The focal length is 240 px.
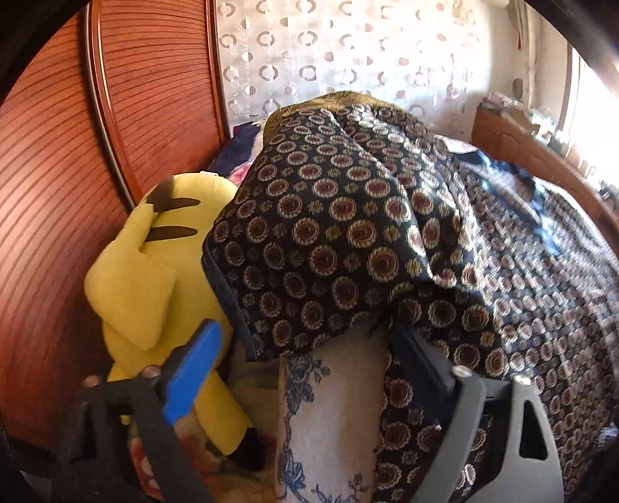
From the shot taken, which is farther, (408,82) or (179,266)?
(408,82)

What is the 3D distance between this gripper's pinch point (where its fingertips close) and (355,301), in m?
0.04

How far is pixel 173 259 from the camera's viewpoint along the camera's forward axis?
0.955 ft

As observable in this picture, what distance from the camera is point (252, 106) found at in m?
1.71

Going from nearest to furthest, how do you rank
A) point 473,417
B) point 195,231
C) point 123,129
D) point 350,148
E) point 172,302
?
1. point 473,417
2. point 350,148
3. point 172,302
4. point 195,231
5. point 123,129

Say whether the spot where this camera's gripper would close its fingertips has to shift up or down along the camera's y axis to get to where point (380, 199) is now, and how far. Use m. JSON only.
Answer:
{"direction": "up", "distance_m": 0.063}

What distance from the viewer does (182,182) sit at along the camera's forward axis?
385mm

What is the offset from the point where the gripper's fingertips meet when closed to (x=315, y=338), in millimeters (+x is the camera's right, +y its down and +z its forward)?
(5, 5, -18)

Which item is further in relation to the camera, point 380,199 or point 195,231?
point 195,231

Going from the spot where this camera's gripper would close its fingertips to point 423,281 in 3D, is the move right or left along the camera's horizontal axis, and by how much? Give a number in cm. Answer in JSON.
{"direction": "right", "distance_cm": 5.2}

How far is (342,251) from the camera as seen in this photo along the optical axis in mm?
108

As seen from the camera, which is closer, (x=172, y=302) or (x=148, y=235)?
(x=172, y=302)

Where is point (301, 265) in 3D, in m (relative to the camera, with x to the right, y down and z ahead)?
(-0.002, 0.004, 0.115)

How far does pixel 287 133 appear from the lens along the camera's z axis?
0.16 m

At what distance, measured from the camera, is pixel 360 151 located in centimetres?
13.6

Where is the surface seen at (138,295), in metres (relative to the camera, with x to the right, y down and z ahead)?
(-0.199, 0.044, 0.227)

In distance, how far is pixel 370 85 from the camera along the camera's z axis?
5.023 ft

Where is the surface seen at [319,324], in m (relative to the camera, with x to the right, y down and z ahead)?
(0.006, 0.032, 0.112)

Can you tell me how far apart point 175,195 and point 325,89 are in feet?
5.90

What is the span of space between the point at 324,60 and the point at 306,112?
1.87 meters

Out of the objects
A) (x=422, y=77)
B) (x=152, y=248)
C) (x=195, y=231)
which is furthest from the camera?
(x=422, y=77)

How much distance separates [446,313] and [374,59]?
209.2 cm

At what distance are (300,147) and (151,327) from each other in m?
0.24

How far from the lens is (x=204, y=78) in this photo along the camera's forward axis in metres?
0.74

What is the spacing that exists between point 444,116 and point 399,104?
44.7 centimetres

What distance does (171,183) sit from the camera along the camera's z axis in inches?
14.71

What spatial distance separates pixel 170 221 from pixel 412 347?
15.10 inches
